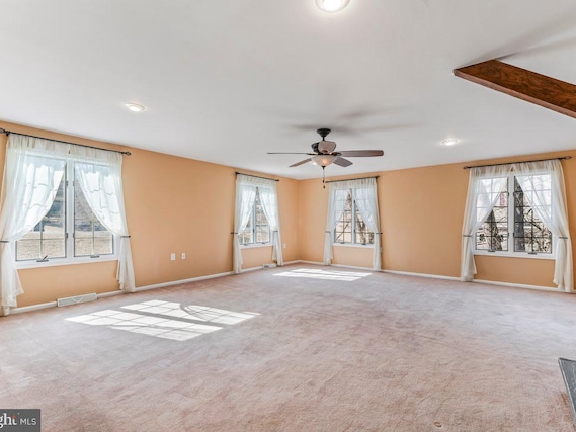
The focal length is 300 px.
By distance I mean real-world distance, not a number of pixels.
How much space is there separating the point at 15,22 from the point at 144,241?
158 inches

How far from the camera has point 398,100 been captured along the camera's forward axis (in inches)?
127

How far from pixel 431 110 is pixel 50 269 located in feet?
18.7

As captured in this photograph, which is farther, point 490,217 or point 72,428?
point 490,217

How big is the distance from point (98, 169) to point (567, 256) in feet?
27.0

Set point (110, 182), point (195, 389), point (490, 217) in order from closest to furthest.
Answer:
point (195, 389) → point (110, 182) → point (490, 217)

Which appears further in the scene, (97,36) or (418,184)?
(418,184)

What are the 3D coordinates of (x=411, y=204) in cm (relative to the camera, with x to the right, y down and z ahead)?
(297, -27, 702)

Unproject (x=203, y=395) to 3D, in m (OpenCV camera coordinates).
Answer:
(-0.62, 1.34, 2.23)

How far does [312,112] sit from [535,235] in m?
5.23

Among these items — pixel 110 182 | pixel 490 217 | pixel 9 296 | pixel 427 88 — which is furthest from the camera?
pixel 490 217

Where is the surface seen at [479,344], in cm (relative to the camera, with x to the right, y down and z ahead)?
(201, 135, 306)

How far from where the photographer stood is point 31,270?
170 inches

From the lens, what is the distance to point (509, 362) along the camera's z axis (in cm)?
267

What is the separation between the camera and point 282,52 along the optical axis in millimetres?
2328

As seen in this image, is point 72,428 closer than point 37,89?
Yes

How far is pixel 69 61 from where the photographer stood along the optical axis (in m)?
2.52

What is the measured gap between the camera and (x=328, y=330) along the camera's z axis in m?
3.49

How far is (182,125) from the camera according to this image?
4189mm

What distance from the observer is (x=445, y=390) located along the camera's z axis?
2253mm

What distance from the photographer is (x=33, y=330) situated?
351 centimetres

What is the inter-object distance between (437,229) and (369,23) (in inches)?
225

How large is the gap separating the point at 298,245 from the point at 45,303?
6.15 meters
